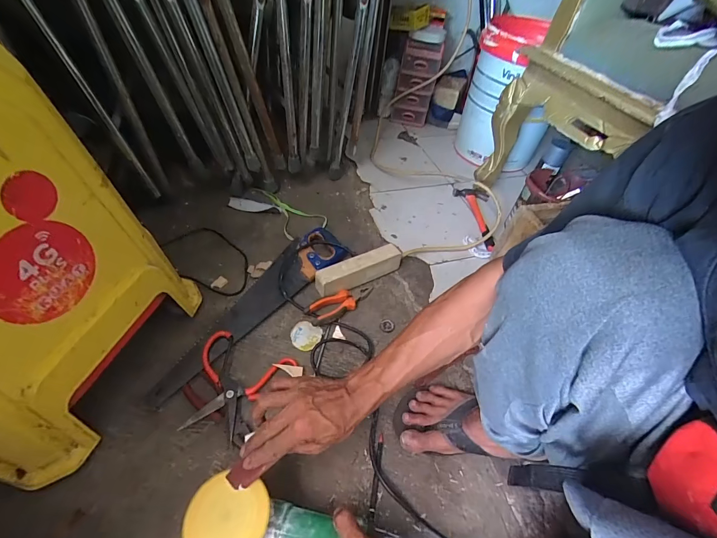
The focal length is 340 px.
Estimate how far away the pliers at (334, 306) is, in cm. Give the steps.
Edge pixels: (304, 314), (372, 287)
True span across the line of sight ≈ 15.3 cm
Span in pixels = √((372 - 304)² + (314 - 287)²) = 73 px
Distance from the camera = focal length × true span / span in pixels = 340 × 15.3 / 73 = 71.3 cm
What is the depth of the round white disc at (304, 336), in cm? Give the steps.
Edge pixels: (290, 336), (322, 336)
True span across the line of sight ≈ 6.3 cm
Span in pixels = 322 - 290 = 32 px
Distance from the camera = focal length × true span / span in pixels = 340 × 6.3 / 32 = 66.9 cm
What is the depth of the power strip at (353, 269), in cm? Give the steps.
Edge pixels: (315, 287), (401, 253)
True span across the line of sight ≈ 20.6 cm
Span in pixels = √((401 - 315)² + (287 - 253)²) = 92 px
Distance from the camera = focal length × true span / span in pixels = 340 × 20.6 / 92 = 76.1 cm
